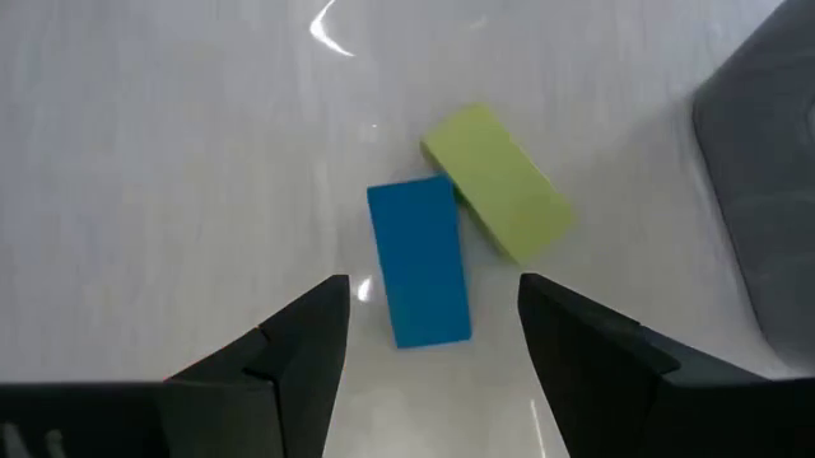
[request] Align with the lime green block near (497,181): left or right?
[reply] Right
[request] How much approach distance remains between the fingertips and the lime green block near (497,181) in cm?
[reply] 5.4cm
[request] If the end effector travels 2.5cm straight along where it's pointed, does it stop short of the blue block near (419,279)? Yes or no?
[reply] Yes
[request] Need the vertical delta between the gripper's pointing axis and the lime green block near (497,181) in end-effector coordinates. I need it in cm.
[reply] Up by 1.8cm
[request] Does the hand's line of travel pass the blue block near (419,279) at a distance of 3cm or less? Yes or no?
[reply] Yes
